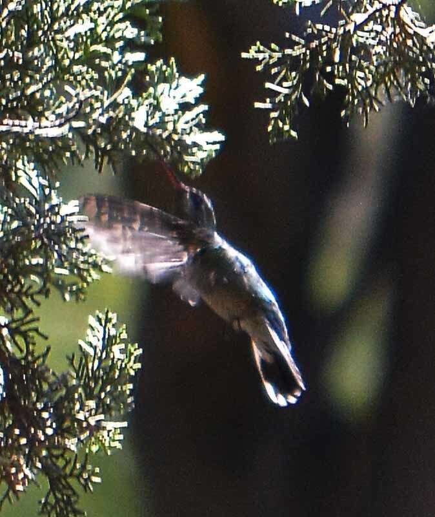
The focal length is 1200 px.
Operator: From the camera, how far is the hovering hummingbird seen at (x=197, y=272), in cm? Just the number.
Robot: 42.2
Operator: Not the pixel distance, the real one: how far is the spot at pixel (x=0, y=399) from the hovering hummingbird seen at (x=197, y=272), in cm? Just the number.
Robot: 8.1
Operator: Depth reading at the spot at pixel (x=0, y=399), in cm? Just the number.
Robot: 39.6
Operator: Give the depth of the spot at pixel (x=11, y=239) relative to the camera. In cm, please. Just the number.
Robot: 38.7
